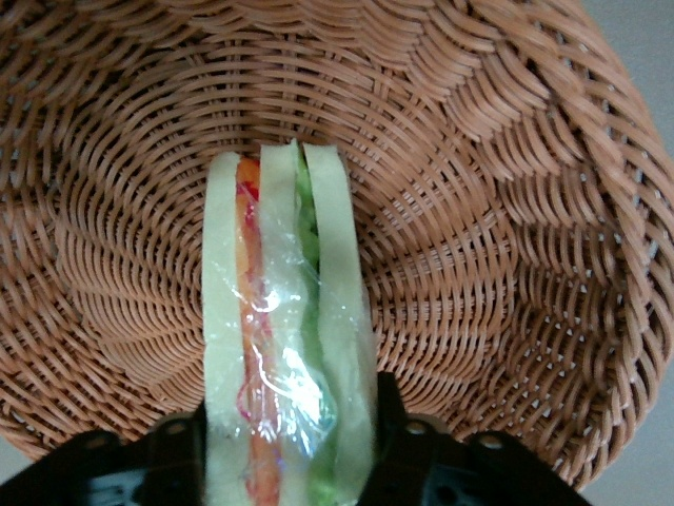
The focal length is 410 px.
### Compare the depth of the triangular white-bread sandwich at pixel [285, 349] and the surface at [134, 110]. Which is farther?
Probably the surface at [134, 110].

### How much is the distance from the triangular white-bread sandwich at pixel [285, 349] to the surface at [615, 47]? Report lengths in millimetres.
About 152 millimetres apart.

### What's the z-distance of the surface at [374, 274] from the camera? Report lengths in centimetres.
Depth: 17.4 centimetres.

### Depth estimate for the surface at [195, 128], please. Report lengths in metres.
It's about 0.159 metres away.

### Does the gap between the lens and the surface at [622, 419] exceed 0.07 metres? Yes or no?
Yes.

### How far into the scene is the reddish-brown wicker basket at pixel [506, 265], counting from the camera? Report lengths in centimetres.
Roughly 16.9 centimetres from the viewpoint.

